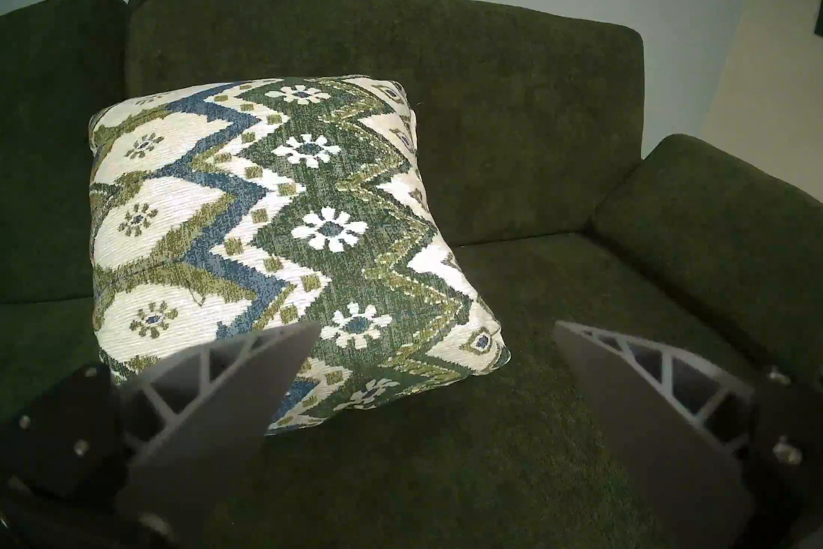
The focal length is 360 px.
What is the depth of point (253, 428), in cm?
8.1
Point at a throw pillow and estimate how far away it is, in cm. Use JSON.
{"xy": [290, 240], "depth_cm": 29.2}
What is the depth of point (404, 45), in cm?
55.7
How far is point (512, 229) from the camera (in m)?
0.709
